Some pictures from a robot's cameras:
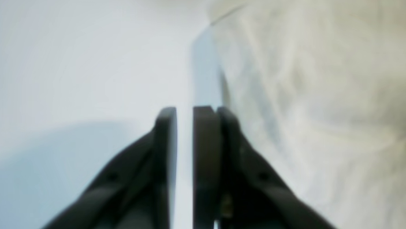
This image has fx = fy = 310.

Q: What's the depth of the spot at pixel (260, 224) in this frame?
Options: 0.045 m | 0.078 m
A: 0.078 m
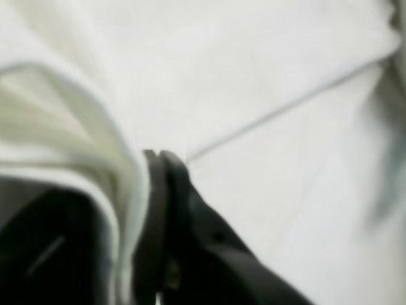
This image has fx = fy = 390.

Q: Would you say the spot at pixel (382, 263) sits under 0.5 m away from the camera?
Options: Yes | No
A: Yes
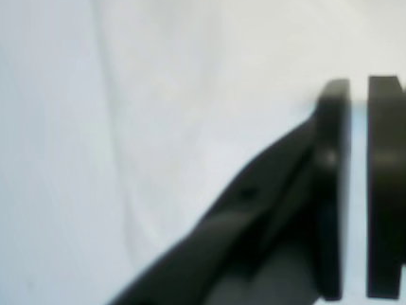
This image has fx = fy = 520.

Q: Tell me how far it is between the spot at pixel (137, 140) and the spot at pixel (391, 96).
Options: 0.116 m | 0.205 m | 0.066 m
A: 0.116 m
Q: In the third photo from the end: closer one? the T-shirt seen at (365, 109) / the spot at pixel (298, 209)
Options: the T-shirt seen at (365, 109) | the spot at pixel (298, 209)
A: the spot at pixel (298, 209)
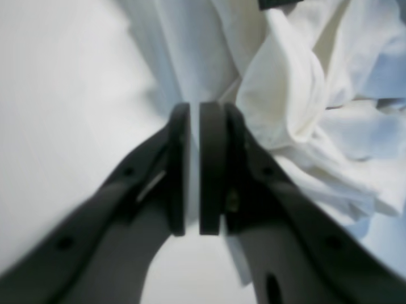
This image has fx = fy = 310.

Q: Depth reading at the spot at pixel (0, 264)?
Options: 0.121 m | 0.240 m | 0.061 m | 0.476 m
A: 0.121 m
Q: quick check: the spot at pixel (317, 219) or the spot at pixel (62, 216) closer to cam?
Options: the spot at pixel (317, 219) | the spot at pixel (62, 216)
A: the spot at pixel (317, 219)
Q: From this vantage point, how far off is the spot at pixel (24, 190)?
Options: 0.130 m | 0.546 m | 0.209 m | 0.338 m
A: 0.130 m
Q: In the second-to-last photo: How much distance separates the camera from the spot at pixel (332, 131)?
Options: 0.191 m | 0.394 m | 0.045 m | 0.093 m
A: 0.093 m
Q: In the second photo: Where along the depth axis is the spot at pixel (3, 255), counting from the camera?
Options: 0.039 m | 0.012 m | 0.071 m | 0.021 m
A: 0.071 m
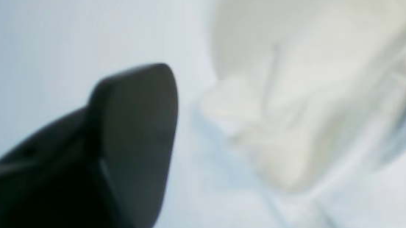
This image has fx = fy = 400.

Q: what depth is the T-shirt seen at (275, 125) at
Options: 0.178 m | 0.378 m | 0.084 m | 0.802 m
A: 0.178 m
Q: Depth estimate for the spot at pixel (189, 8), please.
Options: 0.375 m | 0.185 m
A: 0.185 m
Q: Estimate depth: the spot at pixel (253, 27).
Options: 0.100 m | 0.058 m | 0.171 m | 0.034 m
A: 0.171 m
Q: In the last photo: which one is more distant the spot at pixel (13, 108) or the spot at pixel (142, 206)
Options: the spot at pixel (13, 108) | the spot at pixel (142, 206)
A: the spot at pixel (13, 108)
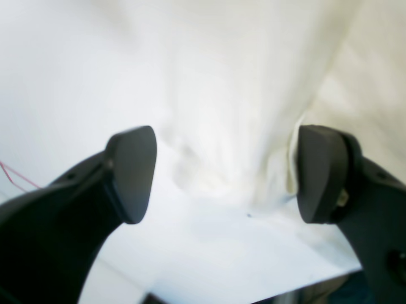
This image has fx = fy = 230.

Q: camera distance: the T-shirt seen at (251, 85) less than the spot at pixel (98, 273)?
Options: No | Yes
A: Yes
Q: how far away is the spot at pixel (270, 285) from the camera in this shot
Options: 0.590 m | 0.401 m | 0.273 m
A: 0.273 m
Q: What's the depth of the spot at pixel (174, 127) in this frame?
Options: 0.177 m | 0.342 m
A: 0.177 m
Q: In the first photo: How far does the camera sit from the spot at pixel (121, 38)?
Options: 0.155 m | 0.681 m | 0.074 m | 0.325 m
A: 0.155 m
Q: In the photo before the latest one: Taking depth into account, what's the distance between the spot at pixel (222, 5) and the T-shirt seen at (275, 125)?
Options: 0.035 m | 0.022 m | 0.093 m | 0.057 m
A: 0.057 m
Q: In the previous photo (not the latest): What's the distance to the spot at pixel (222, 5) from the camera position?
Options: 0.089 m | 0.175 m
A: 0.175 m
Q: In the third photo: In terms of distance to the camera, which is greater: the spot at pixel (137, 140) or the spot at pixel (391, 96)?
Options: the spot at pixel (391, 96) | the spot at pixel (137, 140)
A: the spot at pixel (137, 140)
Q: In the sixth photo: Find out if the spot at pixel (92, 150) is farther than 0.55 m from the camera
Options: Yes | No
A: No
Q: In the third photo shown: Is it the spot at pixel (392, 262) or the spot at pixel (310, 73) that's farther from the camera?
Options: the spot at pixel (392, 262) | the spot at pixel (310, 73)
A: the spot at pixel (310, 73)
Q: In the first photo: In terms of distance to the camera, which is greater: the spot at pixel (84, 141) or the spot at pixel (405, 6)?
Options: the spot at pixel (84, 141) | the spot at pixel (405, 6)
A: the spot at pixel (84, 141)
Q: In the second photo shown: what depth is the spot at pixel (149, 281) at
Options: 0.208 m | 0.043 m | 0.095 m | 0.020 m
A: 0.095 m
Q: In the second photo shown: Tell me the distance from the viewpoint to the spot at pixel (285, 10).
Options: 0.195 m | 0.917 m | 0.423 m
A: 0.195 m
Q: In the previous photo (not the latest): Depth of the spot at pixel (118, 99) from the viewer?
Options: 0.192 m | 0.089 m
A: 0.089 m
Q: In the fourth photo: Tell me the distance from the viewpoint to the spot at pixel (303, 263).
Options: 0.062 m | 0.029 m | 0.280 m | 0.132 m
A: 0.062 m
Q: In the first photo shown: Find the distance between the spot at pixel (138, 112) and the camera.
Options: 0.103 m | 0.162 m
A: 0.162 m
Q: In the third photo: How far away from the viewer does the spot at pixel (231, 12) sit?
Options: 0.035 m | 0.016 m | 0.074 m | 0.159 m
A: 0.159 m
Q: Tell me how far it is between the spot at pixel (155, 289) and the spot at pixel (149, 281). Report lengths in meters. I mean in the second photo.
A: 0.003 m
